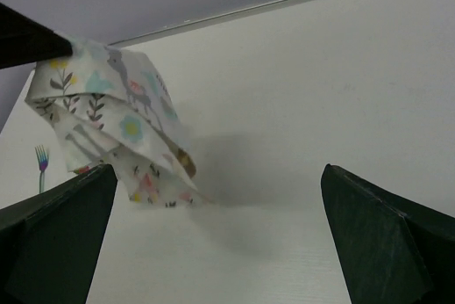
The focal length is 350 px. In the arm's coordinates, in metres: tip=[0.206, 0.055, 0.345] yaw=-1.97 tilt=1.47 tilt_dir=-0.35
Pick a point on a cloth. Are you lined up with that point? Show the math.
Cloth: pixel (118, 125)
Where the gripper would land, going straight down: (330, 292)
Offset right in the picture ≈ -0.131 m
Offset up in the picture ≈ 0.108 m
Picture right, in the arm's axes = (cos(yaw), sin(yaw)) = (cos(-1.97), sin(-1.97)) = (-0.389, -0.921)
Picture up, in the arm's axes = (-sin(yaw), cos(yaw)) = (0.921, -0.389)
Move = offset right * picture right + offset up * picture up = -0.131 * (-0.389, -0.921) + 0.108 * (0.921, -0.389) = (0.150, 0.079) m
Goal = tip + move = (0.206, 0.055) + (0.150, 0.079) = (0.356, 0.134) m
Distance to move = sqrt(0.150^2 + 0.079^2) = 0.170 m
Lined up (within 0.02 m)? 0.170 >= 0.02, so no
